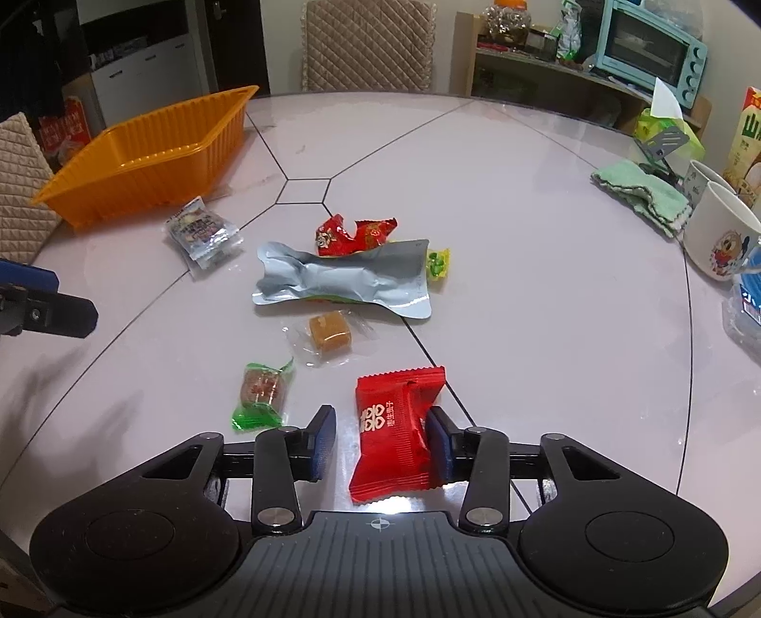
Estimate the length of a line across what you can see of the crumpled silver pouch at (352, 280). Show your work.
Physical size ≈ 11.3 cm
Edge pixels: (257, 282), (427, 279)
Size in the image = √((427 − 257)² + (282 − 279)²) = 170 px
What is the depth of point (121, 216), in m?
0.315
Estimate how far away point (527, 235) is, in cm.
28.1
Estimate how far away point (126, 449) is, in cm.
16.6
